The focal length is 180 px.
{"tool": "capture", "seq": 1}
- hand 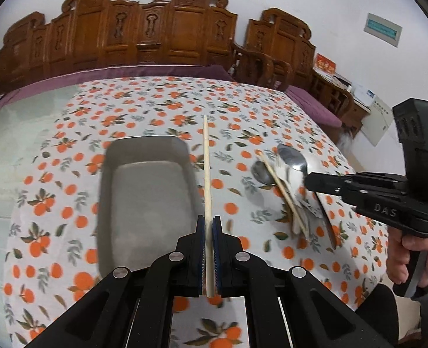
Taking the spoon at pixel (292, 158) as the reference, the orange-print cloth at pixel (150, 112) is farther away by 208 millimetres.
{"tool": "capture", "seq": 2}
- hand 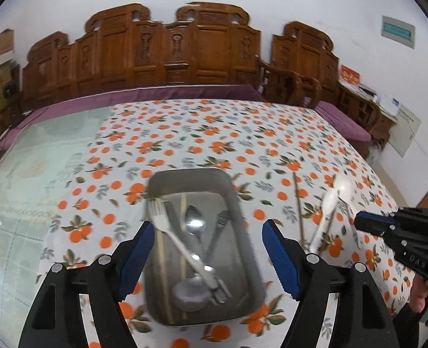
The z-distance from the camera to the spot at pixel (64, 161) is 336 millimetres.
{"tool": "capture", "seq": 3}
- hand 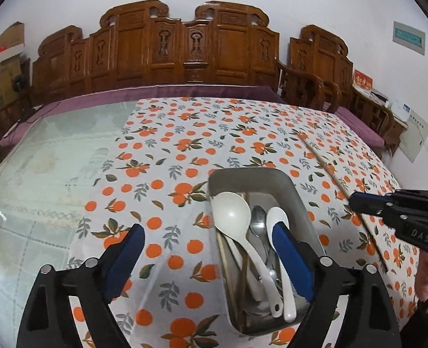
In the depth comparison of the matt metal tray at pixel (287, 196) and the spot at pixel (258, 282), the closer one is the spot at pixel (258, 282).
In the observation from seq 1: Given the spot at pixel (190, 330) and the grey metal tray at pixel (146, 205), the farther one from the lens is the grey metal tray at pixel (146, 205).
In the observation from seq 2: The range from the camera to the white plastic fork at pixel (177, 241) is 229 millimetres.
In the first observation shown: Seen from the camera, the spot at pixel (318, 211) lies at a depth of 303 millimetres.
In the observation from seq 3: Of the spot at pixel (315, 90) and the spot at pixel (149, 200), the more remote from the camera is the spot at pixel (315, 90).
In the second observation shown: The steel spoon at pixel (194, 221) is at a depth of 244 millimetres.
